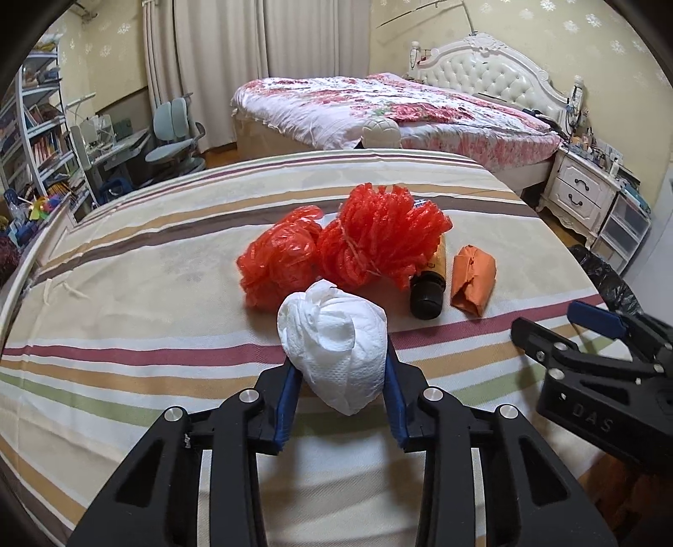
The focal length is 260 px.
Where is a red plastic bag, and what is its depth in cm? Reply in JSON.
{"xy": [278, 261], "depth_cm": 13.1}
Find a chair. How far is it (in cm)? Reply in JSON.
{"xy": [173, 135], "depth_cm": 165.5}
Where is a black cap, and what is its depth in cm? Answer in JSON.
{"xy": [429, 282], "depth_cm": 14.5}
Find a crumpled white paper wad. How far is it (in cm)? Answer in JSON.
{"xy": [335, 349], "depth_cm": 9.1}
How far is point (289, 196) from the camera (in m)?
0.256
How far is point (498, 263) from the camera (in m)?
0.183
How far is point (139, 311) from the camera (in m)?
0.156
